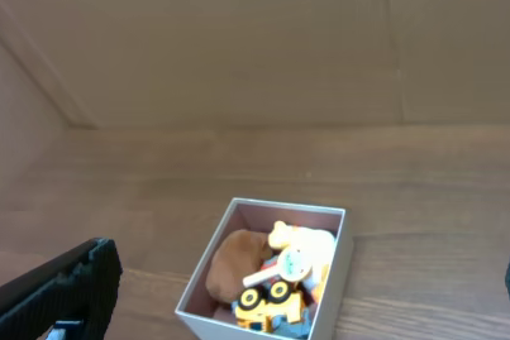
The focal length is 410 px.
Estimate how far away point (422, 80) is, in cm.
77.0
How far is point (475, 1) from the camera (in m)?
0.647
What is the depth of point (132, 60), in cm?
91.7
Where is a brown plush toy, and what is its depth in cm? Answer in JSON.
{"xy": [242, 253], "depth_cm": 60.2}
